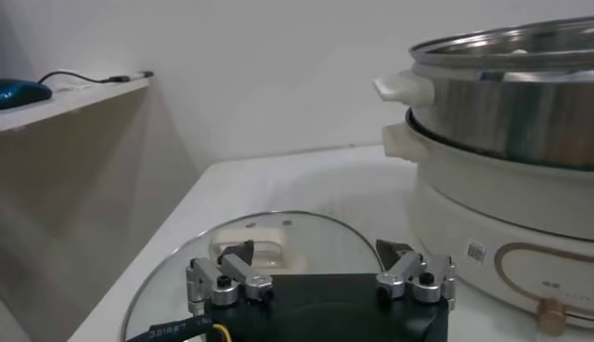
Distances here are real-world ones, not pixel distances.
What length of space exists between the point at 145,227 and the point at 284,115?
0.481m

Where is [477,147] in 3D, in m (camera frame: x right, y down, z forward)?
(0.138, -0.021, 0.236)

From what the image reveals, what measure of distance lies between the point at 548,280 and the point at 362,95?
0.471m

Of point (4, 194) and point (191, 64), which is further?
point (4, 194)

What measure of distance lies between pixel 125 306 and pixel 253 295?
268 millimetres

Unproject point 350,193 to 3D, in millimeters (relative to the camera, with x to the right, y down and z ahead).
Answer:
(82, 32, 497)

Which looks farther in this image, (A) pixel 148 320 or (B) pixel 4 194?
(B) pixel 4 194

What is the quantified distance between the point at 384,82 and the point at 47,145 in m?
0.795

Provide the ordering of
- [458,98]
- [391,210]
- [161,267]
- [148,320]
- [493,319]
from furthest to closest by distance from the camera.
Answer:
1. [391,210]
2. [161,267]
3. [148,320]
4. [493,319]
5. [458,98]

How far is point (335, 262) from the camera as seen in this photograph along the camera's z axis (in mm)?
356

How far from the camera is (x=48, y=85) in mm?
624

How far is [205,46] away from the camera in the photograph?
610 mm

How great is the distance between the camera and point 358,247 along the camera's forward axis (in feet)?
1.211

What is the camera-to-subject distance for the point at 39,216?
0.802m

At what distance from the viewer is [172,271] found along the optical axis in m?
0.380

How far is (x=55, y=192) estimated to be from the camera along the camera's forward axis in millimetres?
768

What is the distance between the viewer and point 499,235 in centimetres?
24.9

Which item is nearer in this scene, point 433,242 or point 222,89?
point 433,242

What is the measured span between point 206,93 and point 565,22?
59.2cm

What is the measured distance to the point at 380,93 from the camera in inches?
11.13

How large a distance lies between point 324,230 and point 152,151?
0.500 meters

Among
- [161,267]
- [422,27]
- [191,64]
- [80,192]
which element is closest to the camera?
[161,267]

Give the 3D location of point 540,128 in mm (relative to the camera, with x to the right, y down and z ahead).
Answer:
(158, -30, 198)
